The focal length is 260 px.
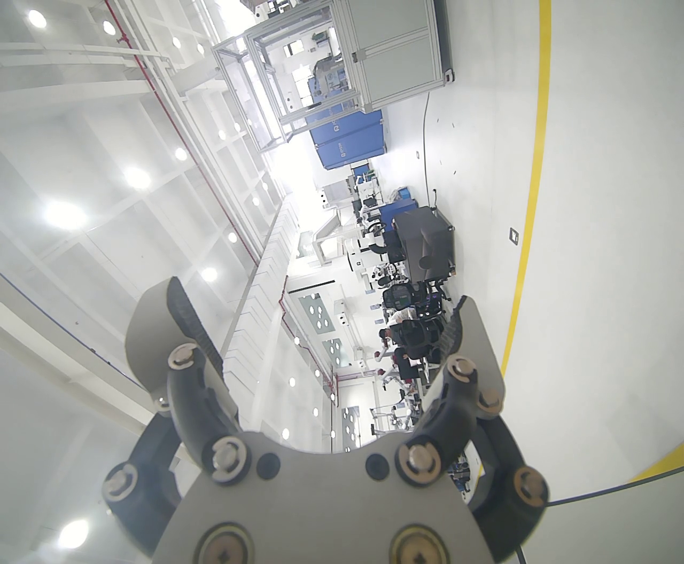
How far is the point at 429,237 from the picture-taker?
9.957ft

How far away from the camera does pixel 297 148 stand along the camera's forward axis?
7.213 m

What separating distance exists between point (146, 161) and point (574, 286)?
586.2cm

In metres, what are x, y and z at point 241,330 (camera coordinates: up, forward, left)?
(-0.943, 5.160, 1.764)

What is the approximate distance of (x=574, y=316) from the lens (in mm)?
1249

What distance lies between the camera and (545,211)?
130.5 cm

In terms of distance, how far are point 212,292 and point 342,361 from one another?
4.399 m

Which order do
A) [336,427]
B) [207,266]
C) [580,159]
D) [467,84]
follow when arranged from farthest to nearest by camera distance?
[336,427] > [207,266] > [467,84] > [580,159]

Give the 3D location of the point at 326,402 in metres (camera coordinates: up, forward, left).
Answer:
(-3.633, 7.811, 0.066)

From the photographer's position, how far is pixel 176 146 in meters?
5.000

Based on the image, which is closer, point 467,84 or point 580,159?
point 580,159

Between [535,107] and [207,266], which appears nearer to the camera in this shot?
[535,107]

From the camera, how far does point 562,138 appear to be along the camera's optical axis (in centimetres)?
104.1

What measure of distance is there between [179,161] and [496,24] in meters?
5.495

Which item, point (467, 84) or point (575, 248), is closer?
point (575, 248)

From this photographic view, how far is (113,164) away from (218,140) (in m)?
2.928

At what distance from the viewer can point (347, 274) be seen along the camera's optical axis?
6855 millimetres

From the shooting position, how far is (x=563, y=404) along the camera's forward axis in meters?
1.483

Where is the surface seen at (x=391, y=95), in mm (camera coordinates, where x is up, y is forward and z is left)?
(1519, 2001, -512)

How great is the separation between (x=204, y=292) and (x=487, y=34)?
540.6 centimetres

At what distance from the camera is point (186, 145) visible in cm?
514.3

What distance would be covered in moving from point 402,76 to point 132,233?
4.216m

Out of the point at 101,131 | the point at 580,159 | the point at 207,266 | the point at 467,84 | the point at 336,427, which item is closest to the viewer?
the point at 580,159
